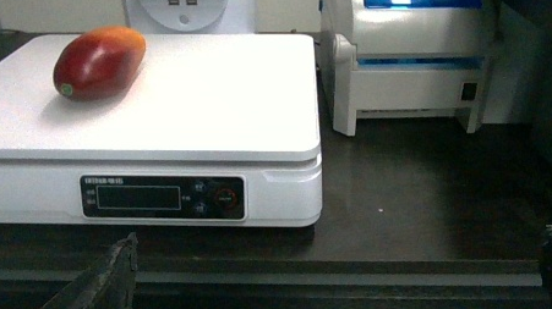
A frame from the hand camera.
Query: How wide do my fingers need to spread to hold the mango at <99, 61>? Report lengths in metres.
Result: 0.074 metres
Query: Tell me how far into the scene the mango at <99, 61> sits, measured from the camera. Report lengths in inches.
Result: 16.7 inches
